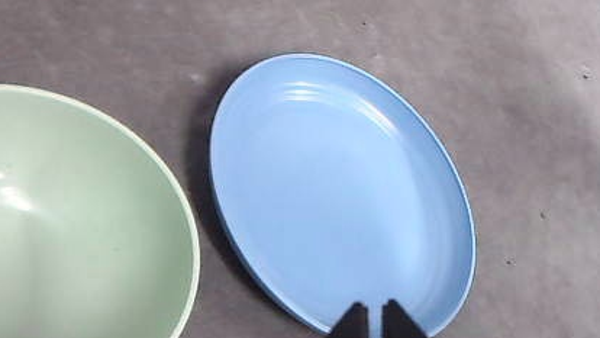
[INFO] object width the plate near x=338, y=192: 194 mm
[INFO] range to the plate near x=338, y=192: 426 mm
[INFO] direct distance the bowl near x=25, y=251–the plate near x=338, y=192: 186 mm
